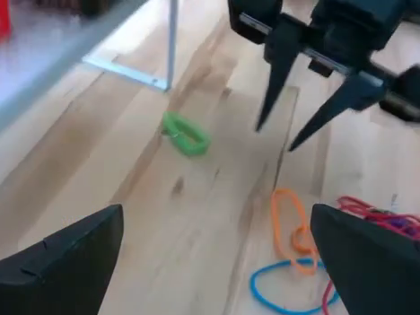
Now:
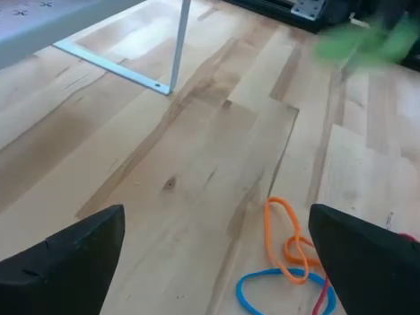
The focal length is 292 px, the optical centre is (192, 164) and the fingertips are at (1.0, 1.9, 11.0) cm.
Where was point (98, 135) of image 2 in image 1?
[105, 142]
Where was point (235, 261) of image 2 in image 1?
[247, 257]
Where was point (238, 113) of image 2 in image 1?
[238, 101]
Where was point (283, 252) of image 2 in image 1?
[292, 243]
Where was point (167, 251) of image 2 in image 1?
[183, 254]
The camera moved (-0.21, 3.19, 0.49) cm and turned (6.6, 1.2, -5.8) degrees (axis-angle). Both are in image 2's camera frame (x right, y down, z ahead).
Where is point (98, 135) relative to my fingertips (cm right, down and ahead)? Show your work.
Same point in image 1: (105, 142)
Lens distortion: small
Without the rotation = (105, 142) rotated by (-6.6, -1.2, 5.8) degrees = (100, 167)
Disparity in y = 167 - 135 = 32 px
Pixels from centre = 167 - 164 = 3 px
Depth = (focal length * move down - pixels from centre * move ahead) / disparity = (292 * 3.19 - 3 * 0.49) / 32 = (931.48 - 1.47) / 32 = 930.01 / 32 = 29.1 cm
Right of the camera = (x - centre x) * depth / focal length = (98 - 192) * 29.1 / 292 = -9.4 cm
Down from the camera = (y - centre y) * depth / focal length = (135 - 164) * 29.1 / 292 = -2.9 cm
From the fingertips = (right, down, depth) - fingertips = (-9.4, -2.9, 29.1) - (1.0, 1.9, 11.0) = (-10.4, -4.8, 18.1) cm
Between the fingers? no
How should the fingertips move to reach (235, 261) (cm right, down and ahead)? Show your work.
Same point in image 1: (247, 257)
Lens distortion: small
Without the rotation = (247, 257) rotated by (-6.6, -1.2, 5.8) degrees = (231, 300)
Disparity in y = 300 - 261 = 39 px
Pixels from centre = 300 - 164 = 136 px
Depth = (focal length * move down - pixels from centre * move ahead) / disparity = (292 * 3.19 - 136 * 0.49) / 39 = (931.48 - 66.64) / 39 = 864.84 / 39 = 22.2 cm
Right of the camera = (x - centre x) * depth / focal length = (235 - 192) * 22.2 / 292 = 3.3 cm
Down from the camera = (y - centre y) * depth / focal length = (261 - 164) * 22.2 / 292 = 7.4 cm
From the fingertips = (right, down, depth) - fingertips = (3.3, 7.4, 22.2) - (1.0, 1.9, 11.0) = (2.3, 5.5, 11.2) cm
Between the fingers? no
